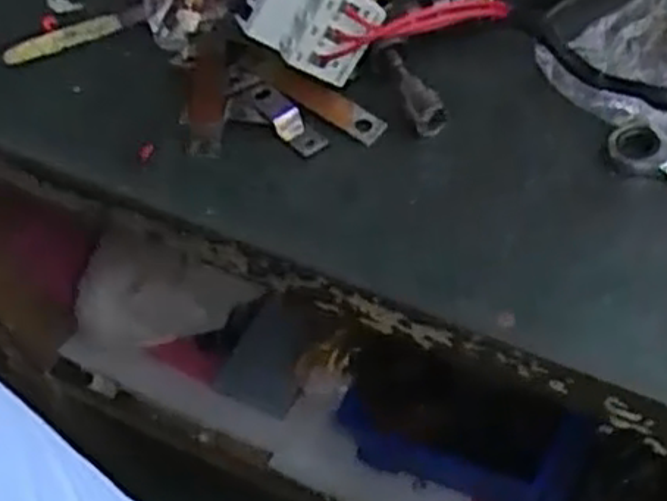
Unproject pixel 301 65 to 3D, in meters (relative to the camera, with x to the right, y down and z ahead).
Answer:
(-0.018, -0.112, 0.610)

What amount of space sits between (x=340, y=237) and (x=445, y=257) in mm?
68

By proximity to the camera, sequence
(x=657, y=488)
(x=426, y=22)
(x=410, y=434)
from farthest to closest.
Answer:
1. (x=410, y=434)
2. (x=657, y=488)
3. (x=426, y=22)

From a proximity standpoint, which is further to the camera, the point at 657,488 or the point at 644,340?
the point at 657,488

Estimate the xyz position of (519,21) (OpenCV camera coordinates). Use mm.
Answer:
(115, -141, 600)

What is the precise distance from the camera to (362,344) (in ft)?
3.00

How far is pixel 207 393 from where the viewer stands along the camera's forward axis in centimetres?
98.7

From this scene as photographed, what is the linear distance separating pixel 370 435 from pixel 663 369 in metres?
0.47

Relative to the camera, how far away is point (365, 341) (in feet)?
2.99

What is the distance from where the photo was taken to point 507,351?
0.49 meters

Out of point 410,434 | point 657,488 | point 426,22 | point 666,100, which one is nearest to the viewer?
point 666,100

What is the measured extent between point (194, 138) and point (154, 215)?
68 mm

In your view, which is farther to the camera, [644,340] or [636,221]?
[636,221]

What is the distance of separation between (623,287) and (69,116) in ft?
1.27

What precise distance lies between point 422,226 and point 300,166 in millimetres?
102

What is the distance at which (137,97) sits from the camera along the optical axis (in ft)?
2.22

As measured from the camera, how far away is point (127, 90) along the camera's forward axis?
2.245ft

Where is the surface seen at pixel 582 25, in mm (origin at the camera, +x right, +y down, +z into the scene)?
(162, -146, 626)

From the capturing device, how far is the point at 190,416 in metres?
0.98

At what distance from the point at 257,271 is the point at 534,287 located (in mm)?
160

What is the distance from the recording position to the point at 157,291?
968 mm

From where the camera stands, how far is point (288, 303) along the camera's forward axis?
3.209 feet

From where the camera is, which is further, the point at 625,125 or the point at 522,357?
the point at 625,125
